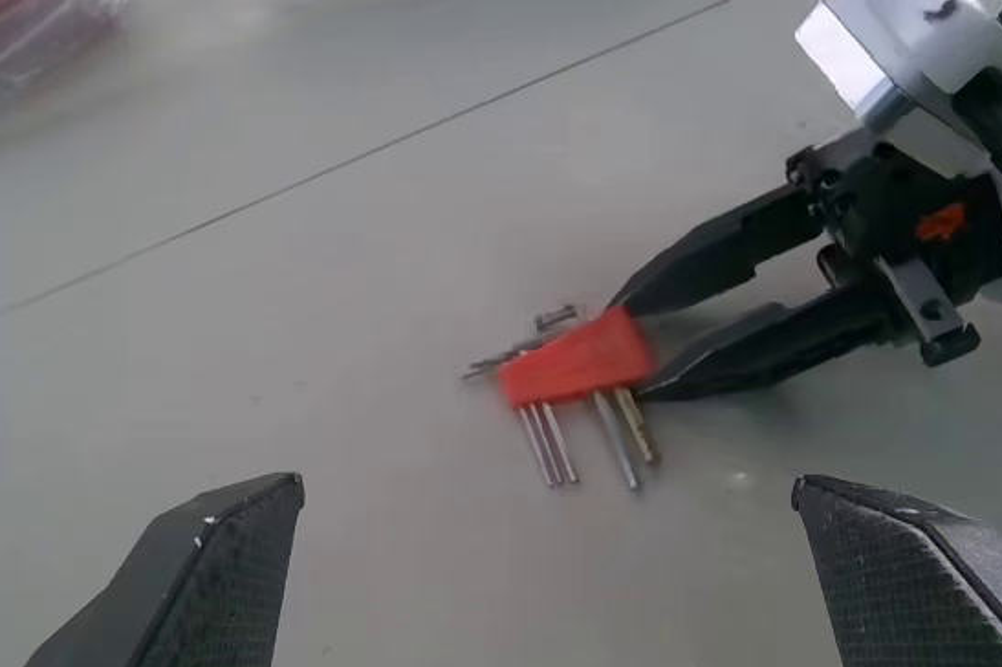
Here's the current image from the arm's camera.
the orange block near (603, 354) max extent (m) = 0.049
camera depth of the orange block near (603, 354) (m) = 0.239
